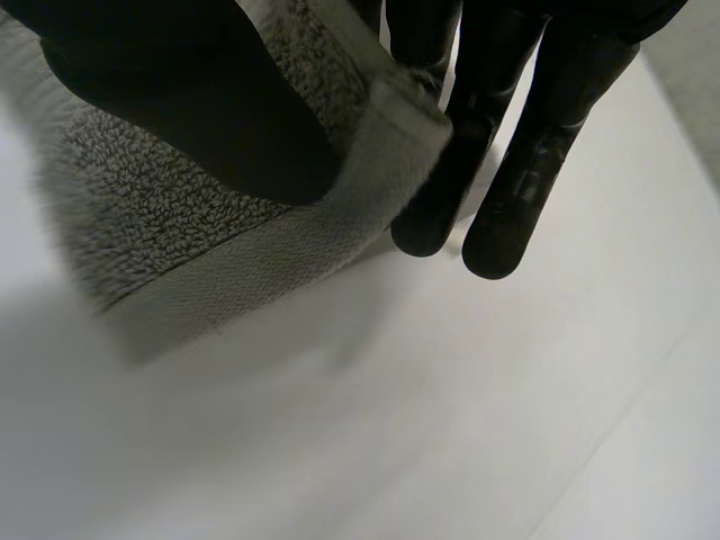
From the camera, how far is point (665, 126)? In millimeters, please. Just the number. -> 534
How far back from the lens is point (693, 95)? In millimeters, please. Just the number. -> 536
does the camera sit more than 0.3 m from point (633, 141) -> Yes.
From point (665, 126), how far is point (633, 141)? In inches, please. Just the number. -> 3.1
